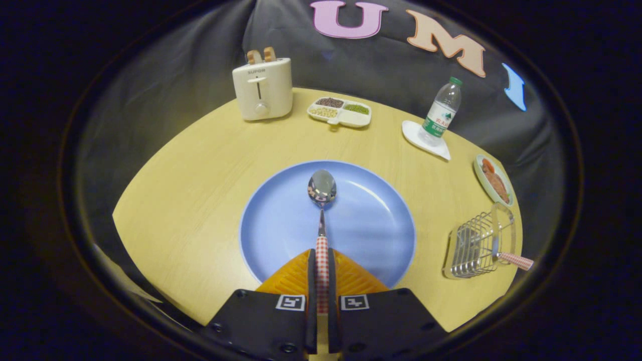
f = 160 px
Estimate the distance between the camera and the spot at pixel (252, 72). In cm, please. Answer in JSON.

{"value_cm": 23.4}

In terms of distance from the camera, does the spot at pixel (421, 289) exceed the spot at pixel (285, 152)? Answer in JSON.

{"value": false}

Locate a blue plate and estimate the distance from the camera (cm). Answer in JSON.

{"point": [371, 225], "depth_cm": 20.6}

